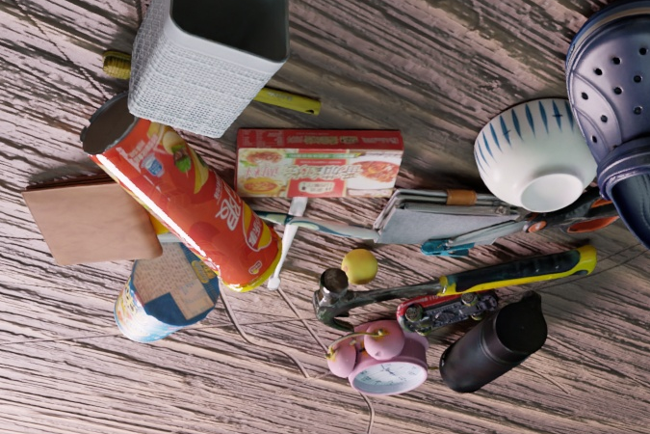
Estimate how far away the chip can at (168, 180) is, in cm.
79.7
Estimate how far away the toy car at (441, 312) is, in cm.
105.0
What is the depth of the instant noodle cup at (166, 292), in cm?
96.4
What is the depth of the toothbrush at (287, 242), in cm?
94.7
